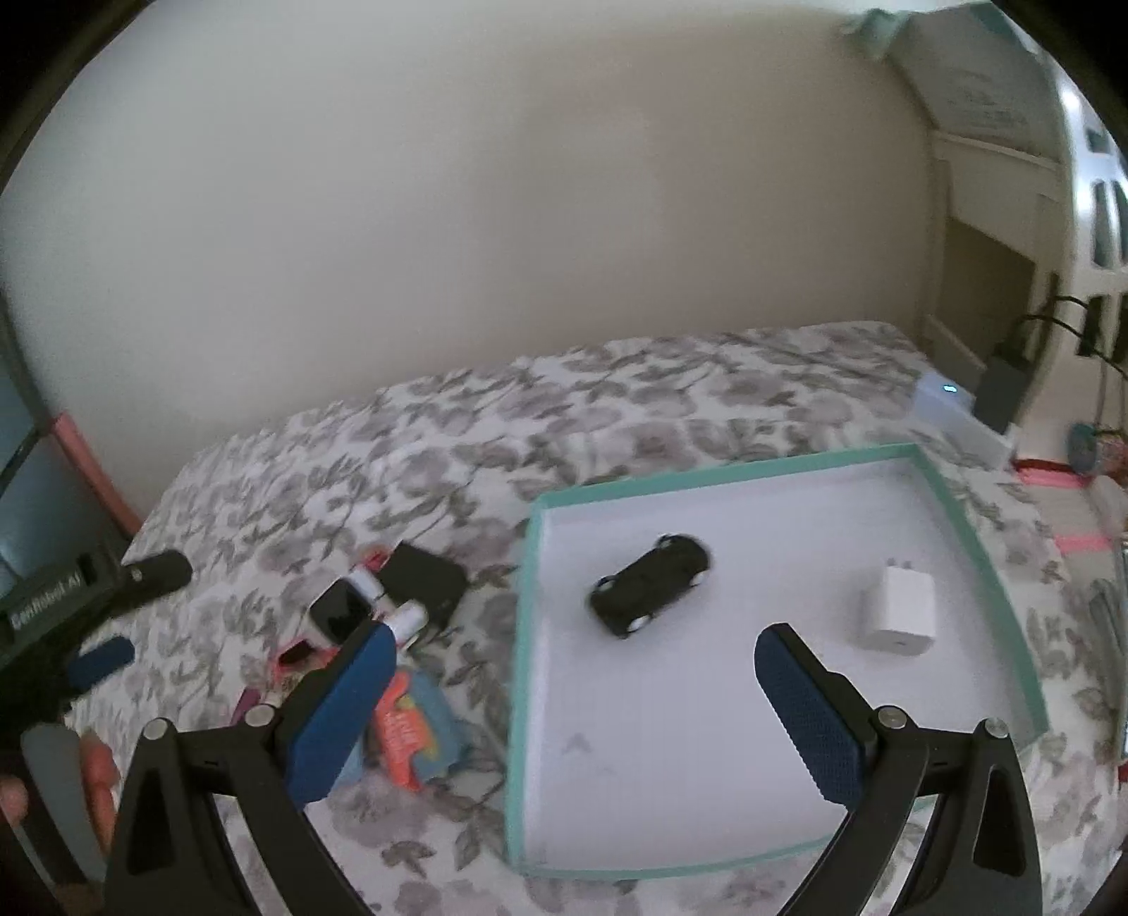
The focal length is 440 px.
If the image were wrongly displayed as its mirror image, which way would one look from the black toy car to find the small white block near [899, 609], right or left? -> left
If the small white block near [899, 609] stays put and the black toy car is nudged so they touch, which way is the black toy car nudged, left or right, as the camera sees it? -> right
